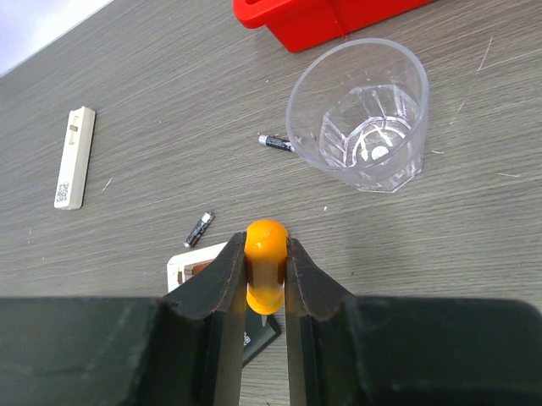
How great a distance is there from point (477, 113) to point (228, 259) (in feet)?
0.73

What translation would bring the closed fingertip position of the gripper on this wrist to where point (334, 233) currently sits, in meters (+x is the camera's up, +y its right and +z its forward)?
(-0.008, 0.053, 0.122)

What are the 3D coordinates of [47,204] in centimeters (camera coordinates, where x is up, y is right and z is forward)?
(-0.2, -34.2, 50.1)

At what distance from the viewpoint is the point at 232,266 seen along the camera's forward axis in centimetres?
10.3

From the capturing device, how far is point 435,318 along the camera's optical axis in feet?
0.11

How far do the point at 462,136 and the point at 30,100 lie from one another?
71.1 centimetres

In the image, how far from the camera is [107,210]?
0.43m

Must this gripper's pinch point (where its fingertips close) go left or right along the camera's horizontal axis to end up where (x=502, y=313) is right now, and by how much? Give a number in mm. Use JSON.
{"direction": "right", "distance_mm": 26}

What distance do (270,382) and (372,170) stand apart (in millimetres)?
195

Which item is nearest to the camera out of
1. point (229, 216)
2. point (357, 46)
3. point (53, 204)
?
point (357, 46)

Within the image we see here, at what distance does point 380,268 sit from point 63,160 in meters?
0.45

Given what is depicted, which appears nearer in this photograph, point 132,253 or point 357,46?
point 357,46

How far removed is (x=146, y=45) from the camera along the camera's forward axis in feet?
1.51

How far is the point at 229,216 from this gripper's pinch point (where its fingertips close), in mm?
181

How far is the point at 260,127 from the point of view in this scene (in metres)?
0.33

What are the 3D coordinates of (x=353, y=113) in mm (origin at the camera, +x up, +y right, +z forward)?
(69, 63, 257)

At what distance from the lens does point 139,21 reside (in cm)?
48.5

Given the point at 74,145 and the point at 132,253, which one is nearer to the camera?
the point at 132,253

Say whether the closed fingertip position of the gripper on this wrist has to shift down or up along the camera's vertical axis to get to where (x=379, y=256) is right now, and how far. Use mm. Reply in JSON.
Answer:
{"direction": "down", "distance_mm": 23}

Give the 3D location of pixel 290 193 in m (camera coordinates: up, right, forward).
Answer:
(0.008, 0.016, 0.299)

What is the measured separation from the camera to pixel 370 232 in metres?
0.26

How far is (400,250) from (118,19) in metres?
0.54

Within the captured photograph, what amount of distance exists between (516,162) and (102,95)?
0.51 metres

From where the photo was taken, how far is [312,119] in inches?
9.05

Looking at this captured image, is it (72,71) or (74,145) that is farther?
(72,71)

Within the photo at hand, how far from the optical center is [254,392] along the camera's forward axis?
0.902 ft

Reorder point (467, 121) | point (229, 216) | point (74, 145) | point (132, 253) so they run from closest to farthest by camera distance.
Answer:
point (467, 121) → point (229, 216) → point (132, 253) → point (74, 145)
